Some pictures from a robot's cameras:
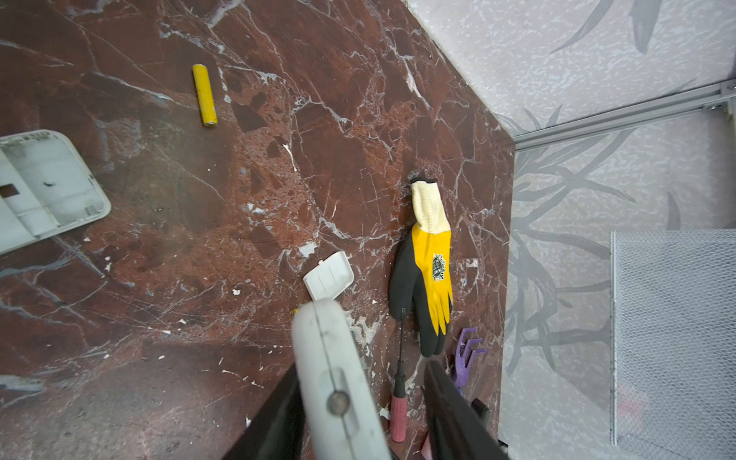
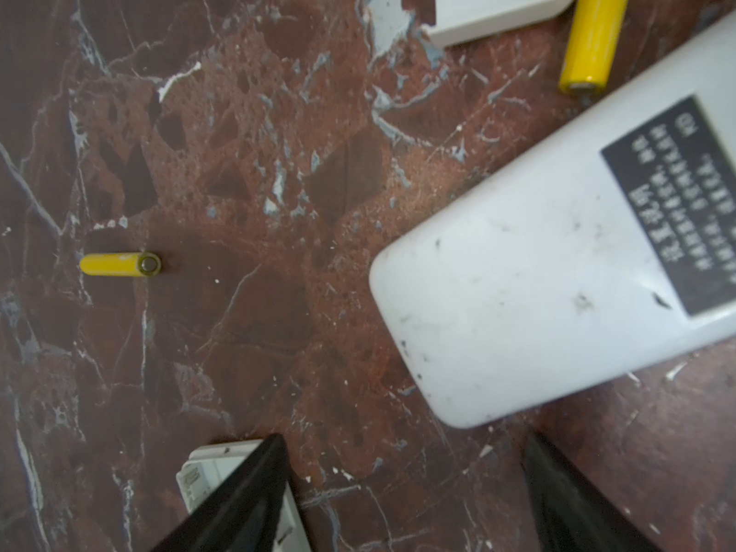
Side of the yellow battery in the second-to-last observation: left.
